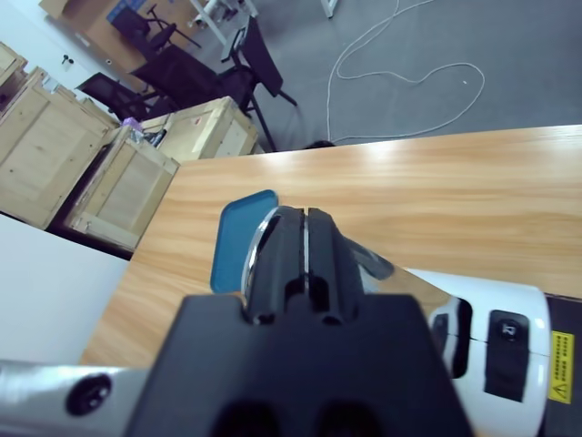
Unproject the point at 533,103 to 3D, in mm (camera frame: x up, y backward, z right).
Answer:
(582, -1200, 1069)

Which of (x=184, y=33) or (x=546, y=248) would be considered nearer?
(x=546, y=248)

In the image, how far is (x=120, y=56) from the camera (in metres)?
3.610

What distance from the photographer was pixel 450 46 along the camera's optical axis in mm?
1592

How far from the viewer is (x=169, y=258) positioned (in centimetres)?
73.2

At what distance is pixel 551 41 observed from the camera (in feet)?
4.225

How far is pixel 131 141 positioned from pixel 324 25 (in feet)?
7.314

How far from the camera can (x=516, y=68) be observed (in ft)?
4.330

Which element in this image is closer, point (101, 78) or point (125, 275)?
point (125, 275)

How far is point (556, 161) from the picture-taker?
0.381 m

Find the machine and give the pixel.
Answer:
(496, 319)

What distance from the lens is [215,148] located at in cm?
135.3

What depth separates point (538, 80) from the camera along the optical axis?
1233 mm

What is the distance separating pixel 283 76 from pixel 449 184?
235.9 cm

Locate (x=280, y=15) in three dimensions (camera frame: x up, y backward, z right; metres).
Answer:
(2.443, -3.029, -0.205)

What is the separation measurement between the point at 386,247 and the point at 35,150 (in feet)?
3.356

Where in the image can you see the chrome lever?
(375, 264)

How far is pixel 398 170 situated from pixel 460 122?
1122 mm

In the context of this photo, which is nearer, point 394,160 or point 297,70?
point 394,160
